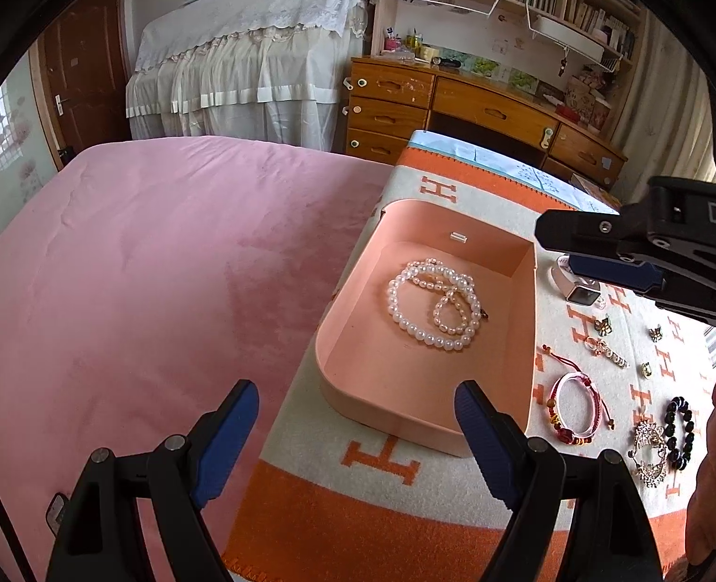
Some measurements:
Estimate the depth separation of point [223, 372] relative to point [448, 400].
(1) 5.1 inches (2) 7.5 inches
(1) 5.1 inches
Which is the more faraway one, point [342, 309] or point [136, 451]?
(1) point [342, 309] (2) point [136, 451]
(2) point [136, 451]
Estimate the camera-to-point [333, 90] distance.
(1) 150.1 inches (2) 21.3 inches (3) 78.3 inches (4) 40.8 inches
(4) 40.8 inches
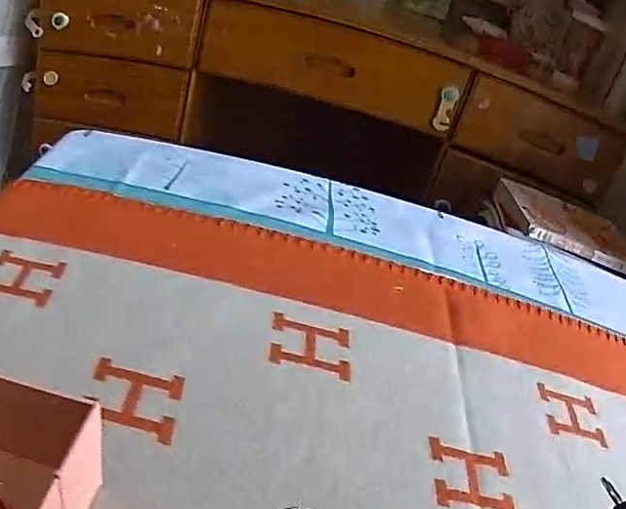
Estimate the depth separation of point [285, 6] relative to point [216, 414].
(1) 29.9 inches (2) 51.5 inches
(1) 29.9 inches
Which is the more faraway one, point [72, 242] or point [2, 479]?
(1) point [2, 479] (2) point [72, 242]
(2) point [72, 242]
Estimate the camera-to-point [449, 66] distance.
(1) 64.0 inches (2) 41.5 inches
(2) 41.5 inches
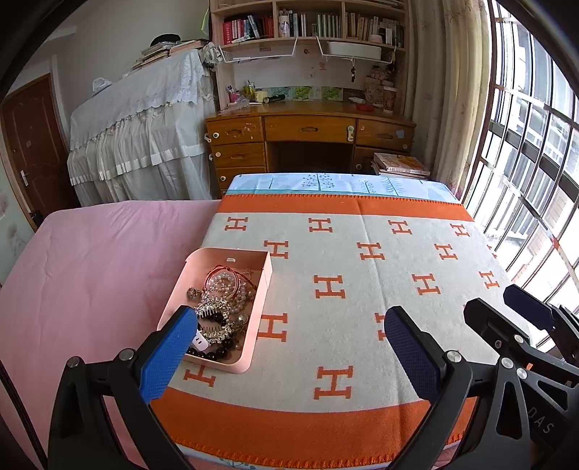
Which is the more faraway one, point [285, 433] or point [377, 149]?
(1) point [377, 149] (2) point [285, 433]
(1) point [377, 149]
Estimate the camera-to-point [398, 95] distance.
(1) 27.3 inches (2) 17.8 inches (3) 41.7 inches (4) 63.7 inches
(3) 41.7 inches
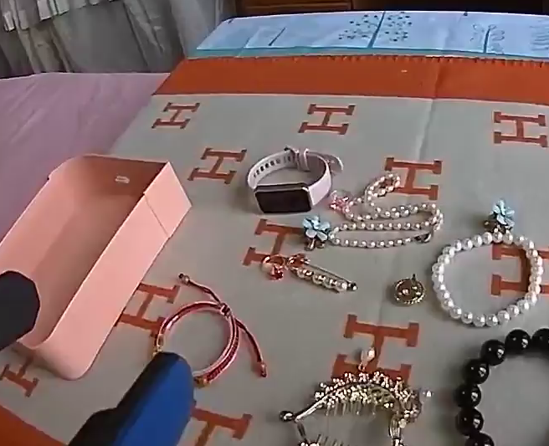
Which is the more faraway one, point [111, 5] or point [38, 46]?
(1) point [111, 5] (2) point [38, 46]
(2) point [38, 46]
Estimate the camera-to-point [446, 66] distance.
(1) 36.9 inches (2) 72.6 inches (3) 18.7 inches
(3) 18.7 inches
